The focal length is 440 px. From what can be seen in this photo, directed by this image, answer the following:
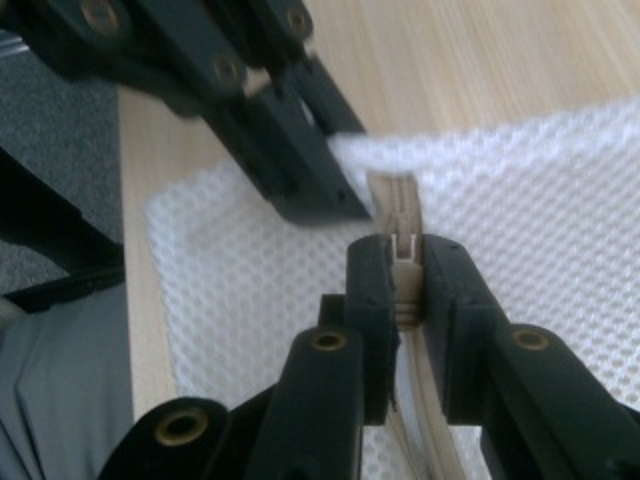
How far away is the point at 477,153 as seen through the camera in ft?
0.491

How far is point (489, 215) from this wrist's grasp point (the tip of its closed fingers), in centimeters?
5.2

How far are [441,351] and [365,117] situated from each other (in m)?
0.113

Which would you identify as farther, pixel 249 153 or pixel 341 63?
pixel 341 63

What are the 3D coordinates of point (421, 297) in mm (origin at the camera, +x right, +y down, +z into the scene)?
(21, 12, 89)

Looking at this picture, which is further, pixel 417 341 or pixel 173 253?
pixel 173 253

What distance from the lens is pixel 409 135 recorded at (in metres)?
0.158

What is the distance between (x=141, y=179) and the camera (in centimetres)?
17.2

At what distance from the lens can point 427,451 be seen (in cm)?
11.3

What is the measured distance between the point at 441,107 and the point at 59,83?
1.042m

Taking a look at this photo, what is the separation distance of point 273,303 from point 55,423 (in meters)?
0.144

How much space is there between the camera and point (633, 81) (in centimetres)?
14.7

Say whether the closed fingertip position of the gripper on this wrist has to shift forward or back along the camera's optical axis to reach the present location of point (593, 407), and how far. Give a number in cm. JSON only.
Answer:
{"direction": "back", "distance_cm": 6.3}

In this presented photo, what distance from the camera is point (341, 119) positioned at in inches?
5.48

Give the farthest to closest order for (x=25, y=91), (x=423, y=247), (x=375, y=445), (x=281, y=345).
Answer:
(x=25, y=91), (x=281, y=345), (x=375, y=445), (x=423, y=247)

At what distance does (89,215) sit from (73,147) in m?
0.157

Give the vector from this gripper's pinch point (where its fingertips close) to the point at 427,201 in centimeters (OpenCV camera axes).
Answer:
(1.7, -2.0, 3.6)

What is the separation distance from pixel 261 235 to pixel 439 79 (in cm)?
8.9

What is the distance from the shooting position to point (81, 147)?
3.006 ft

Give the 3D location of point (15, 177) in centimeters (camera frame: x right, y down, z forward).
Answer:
(-18.4, -3.8, 28.1)

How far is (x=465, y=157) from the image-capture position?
0.492 feet

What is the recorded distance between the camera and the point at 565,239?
0.442ft

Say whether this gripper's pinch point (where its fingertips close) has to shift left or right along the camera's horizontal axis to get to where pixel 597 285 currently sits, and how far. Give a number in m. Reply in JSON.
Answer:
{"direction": "right", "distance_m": 0.067}

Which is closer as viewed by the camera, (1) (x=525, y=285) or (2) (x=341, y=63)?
(1) (x=525, y=285)

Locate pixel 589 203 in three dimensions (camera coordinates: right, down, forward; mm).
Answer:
(90, -12, 137)

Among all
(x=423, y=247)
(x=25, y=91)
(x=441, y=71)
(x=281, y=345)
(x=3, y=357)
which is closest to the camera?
(x=423, y=247)
